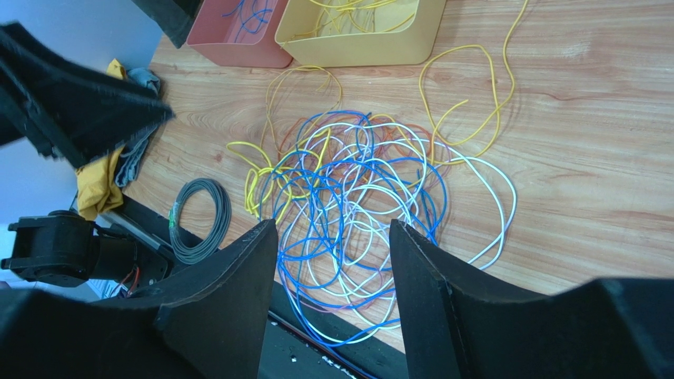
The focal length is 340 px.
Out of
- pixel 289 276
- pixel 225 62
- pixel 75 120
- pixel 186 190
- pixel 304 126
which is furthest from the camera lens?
pixel 225 62

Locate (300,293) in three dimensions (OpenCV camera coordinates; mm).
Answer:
(-34, 112, 360)

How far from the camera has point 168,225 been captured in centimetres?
50.3

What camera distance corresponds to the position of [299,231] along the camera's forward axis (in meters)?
0.384

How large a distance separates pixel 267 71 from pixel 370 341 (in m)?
0.386

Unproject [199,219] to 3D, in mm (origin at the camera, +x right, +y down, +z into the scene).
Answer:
(-191, 44, 486)

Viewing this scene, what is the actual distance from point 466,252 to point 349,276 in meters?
0.114

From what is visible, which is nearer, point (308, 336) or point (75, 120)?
point (75, 120)

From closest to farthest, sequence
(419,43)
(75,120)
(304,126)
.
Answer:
(75,120) < (419,43) < (304,126)

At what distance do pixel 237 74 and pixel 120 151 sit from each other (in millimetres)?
247

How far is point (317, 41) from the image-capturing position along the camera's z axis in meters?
0.377

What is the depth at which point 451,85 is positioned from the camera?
33.7 centimetres

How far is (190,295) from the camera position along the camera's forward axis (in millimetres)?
71

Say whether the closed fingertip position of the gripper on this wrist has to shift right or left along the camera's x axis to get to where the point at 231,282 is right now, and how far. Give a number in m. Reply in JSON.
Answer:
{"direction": "left", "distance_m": 0.025}

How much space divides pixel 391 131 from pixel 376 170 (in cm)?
4.7

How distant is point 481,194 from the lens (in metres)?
0.294

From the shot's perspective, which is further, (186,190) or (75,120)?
(186,190)

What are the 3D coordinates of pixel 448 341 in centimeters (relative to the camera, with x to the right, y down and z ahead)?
(2.4, 3.2, 7.1)

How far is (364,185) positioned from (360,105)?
10.1cm

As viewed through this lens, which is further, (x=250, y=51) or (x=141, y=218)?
(x=141, y=218)

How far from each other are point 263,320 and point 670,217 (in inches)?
10.83

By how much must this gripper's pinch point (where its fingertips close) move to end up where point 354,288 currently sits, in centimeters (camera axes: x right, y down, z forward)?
(2.2, 8.1, 18.3)

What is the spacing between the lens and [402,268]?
0.118 meters

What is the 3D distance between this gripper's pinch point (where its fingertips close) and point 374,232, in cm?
19.0

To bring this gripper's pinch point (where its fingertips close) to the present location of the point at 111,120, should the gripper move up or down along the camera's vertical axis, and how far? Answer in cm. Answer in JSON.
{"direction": "up", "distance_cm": 7.1}

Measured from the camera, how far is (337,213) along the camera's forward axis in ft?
1.185

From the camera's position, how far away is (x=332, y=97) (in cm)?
41.6
